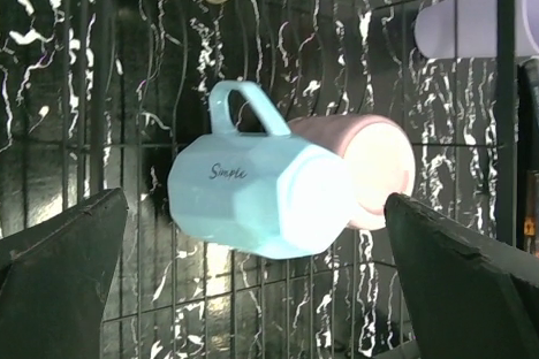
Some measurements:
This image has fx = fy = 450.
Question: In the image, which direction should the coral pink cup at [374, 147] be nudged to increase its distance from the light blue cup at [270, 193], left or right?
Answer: Right

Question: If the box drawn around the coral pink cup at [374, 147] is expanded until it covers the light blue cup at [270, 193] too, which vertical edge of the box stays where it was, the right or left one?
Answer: Right

